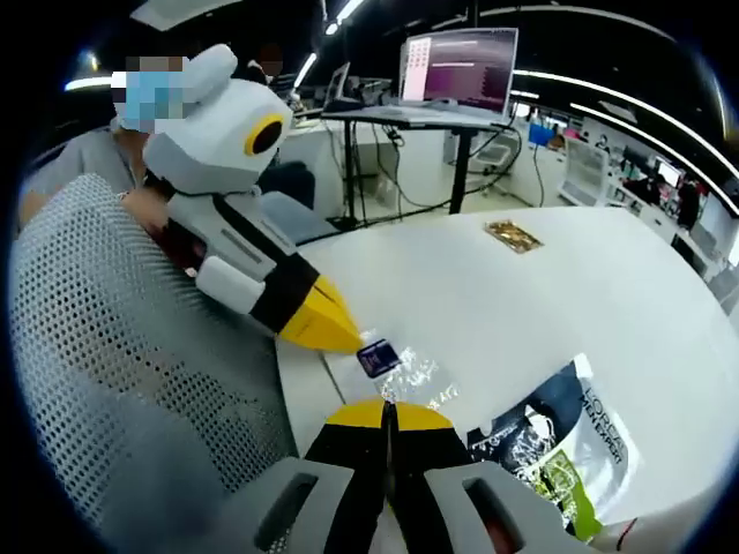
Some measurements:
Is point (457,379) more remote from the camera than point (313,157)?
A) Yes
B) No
B) No
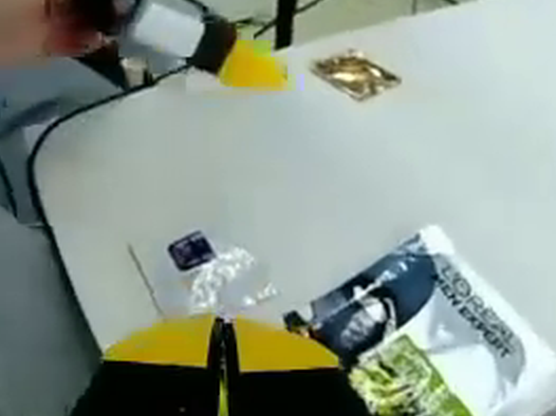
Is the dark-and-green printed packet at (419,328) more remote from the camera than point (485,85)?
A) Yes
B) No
B) No
